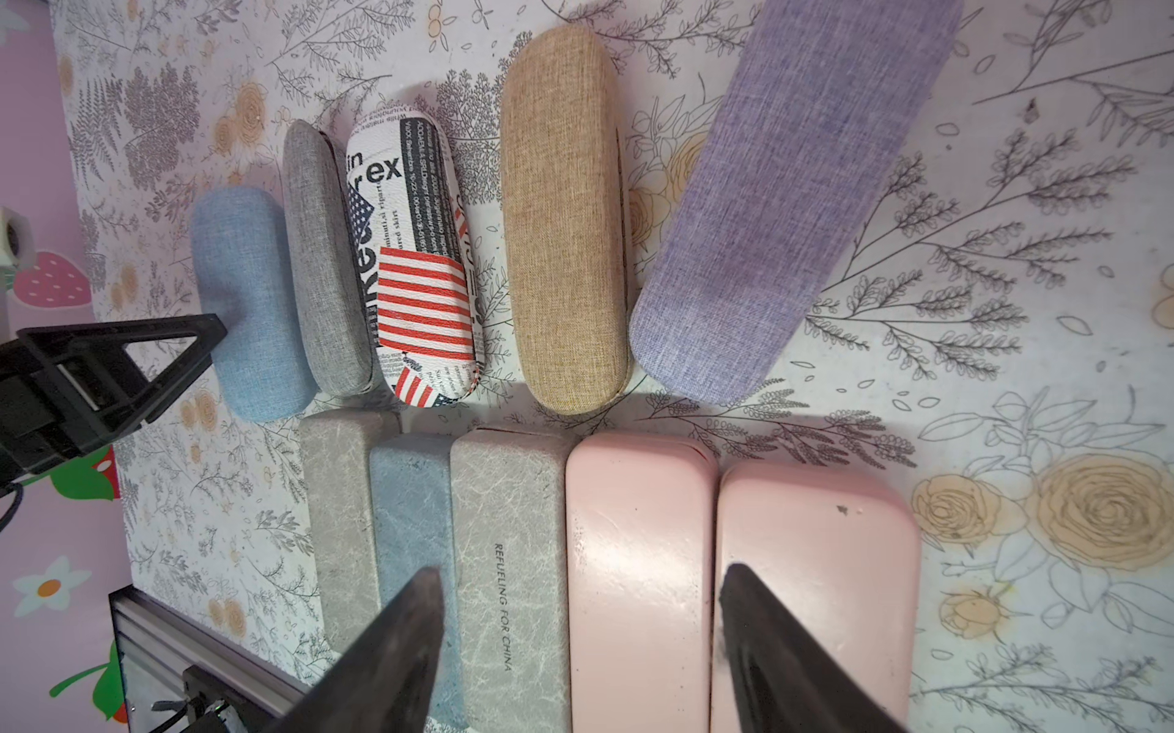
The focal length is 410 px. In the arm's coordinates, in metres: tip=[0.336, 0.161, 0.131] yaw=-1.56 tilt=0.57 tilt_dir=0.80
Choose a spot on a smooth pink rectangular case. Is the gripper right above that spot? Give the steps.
Smooth pink rectangular case: pixel (642, 482)
Where the gripper would land: (672, 470)
Error right in the image ≈ -0.013 m
Error up in the image ≈ -0.007 m
Image right, in the arm's axes = (cos(yaw), sin(yaw)) = (cos(-1.56), sin(-1.56)) = (0.011, -1.000)
Image up, in the arm's axes = (-sin(yaw), cos(yaw)) = (1.000, 0.011)
Move = error right × image right + error up × image up = -0.013 × (0.011, -1.000) + (-0.007) × (1.000, 0.011) = (-0.007, 0.013) m
Goal = tip + move = (0.336, 0.161) + (-0.007, 0.013) = (0.329, 0.174) m
Length of the move = √((-0.007)² + 0.013²) = 0.015 m
Lined up (within 0.02 m)? 0.015 < 0.02, so yes
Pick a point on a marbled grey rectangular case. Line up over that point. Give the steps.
Marbled grey rectangular case: pixel (511, 459)
Where the gripper would land: (672, 470)
Error right in the image ≈ -0.079 m
Error up in the image ≈ -0.004 m
Image right, in the arm's axes = (cos(yaw), sin(yaw)) = (cos(-1.56), sin(-1.56)) = (0.011, -1.000)
Image up, in the arm's axes = (-sin(yaw), cos(yaw)) = (1.000, 0.011)
Move = error right × image right + error up × image up = -0.079 × (0.011, -1.000) + (-0.004) × (1.000, 0.011) = (-0.005, 0.079) m
Goal = tip + move = (0.336, 0.161) + (-0.005, 0.079) = (0.331, 0.240) m
Length of the move = √((-0.005)² + 0.079²) = 0.079 m
Lined up to begin with (within 0.02 m)? 0.079 ≥ 0.02, so no
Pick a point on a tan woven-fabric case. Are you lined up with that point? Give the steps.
Tan woven-fabric case: pixel (560, 135)
Where the gripper would land: (672, 470)
Error right in the image ≈ -0.050 m
Error up in the image ≈ 0.138 m
Image right, in the arm's axes = (cos(yaw), sin(yaw)) = (cos(-1.56), sin(-1.56)) = (0.011, -1.000)
Image up, in the arm's axes = (-sin(yaw), cos(yaw)) = (1.000, 0.011)
Move = error right × image right + error up × image up = -0.050 × (0.011, -1.000) + 0.138 × (1.000, 0.011) = (0.137, 0.052) m
Goal = tip + move = (0.336, 0.161) + (0.137, 0.052) = (0.473, 0.213) m
Length of the move = √(0.137² + 0.052²) = 0.147 m
Lined up (within 0.02 m)? 0.147 ≥ 0.02, so no
